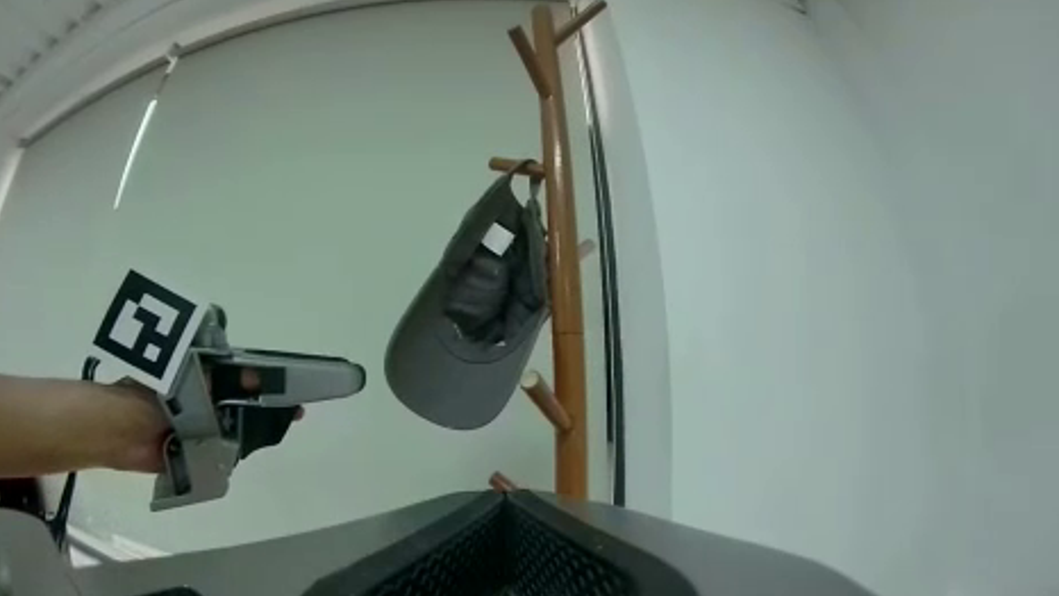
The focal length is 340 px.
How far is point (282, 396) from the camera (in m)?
0.228
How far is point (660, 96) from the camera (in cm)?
69.9
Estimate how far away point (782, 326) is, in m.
0.637
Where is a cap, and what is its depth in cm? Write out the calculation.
Pixel: (471, 335)
Edges: (418, 417), (542, 218)
Size in pixels = sqrt((542 - 418)^2 + (417 - 218)^2) = 234 px
Real size: about 24.0 cm
Distance from the camera = focal length * real size / size in pixels = 340 * 24.0 / 234 = 34.9 cm
